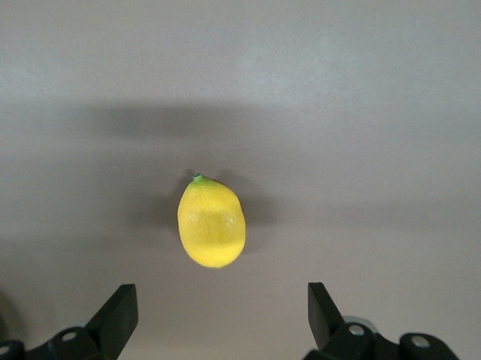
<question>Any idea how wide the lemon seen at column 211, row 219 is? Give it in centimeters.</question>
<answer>around 5.6 cm</answer>
